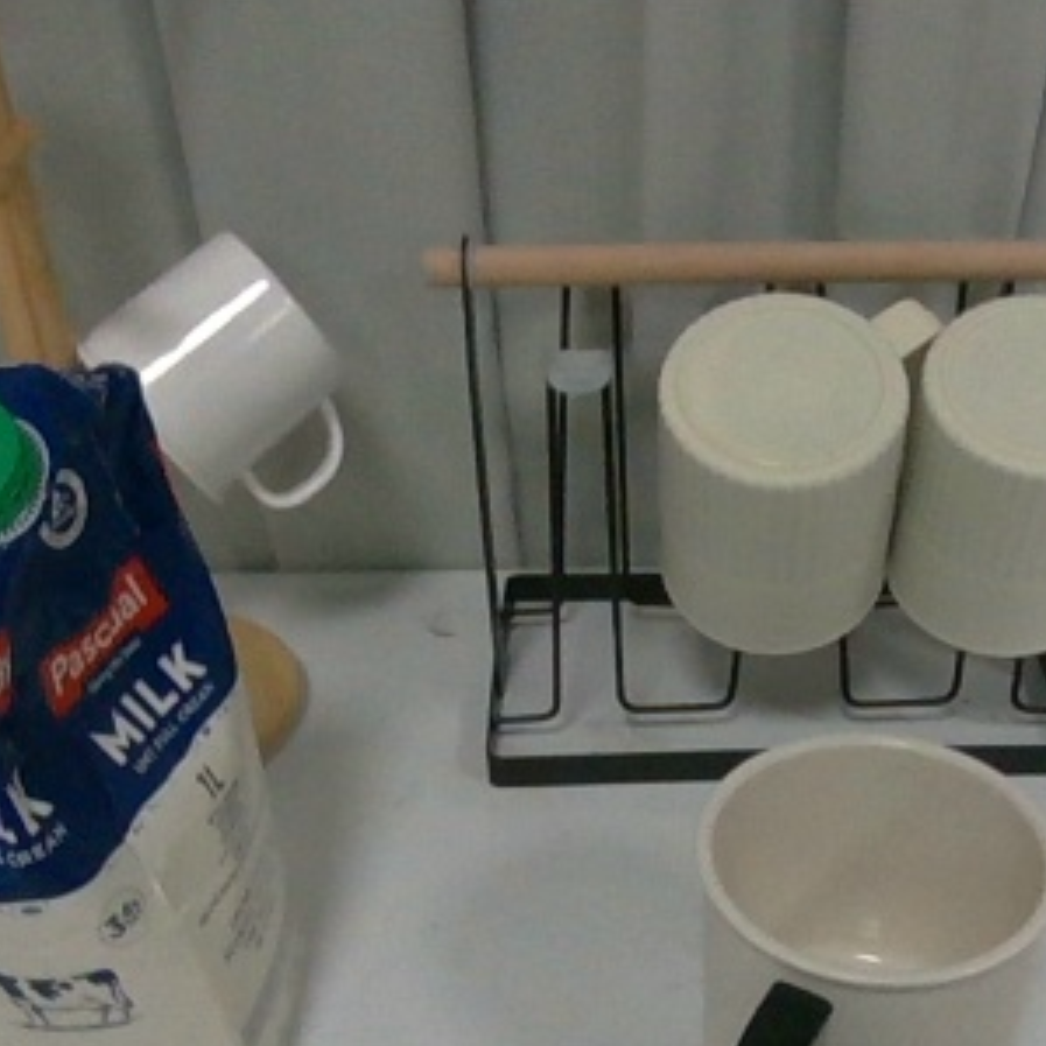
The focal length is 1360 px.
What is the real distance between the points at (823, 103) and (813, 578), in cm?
19.0
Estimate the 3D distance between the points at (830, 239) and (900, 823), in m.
0.24
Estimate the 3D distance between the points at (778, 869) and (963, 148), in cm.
28.7
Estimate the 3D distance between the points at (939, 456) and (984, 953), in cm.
16.3
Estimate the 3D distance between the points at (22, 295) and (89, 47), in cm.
9.7
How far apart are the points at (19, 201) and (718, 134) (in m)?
0.23
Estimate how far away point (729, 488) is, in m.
0.41
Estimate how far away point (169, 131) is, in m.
0.49
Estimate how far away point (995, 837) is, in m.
0.37
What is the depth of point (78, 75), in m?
0.47
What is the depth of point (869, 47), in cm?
46.9
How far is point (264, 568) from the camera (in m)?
0.27
